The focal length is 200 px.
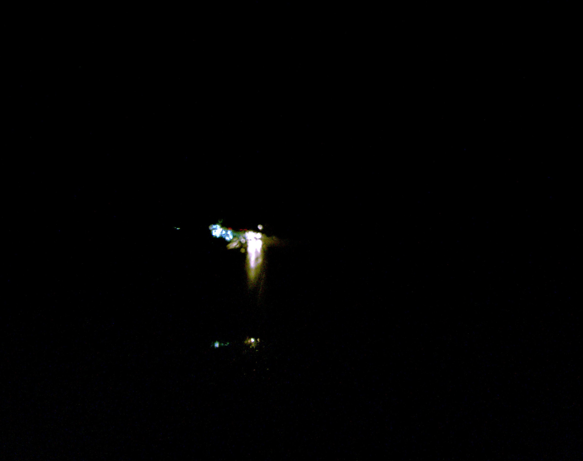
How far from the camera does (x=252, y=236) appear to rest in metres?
33.4

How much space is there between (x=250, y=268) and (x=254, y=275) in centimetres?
174

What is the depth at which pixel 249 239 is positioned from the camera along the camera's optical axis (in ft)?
114

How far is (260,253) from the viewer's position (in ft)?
52.3

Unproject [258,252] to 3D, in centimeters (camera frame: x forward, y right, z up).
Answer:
(1655, -278, -161)

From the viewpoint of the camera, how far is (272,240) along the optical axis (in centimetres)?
3031

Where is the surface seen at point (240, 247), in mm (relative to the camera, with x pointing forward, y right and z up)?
(21215, -5385, -1513)

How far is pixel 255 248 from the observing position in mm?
20965

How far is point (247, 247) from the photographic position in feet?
71.3

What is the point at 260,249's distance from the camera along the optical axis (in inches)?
735

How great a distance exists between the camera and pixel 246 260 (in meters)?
12.6

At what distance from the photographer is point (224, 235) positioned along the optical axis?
47.0m

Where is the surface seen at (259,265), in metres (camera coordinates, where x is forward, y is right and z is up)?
(10.36, -1.67, -1.65)

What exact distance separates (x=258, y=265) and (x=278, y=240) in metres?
19.8
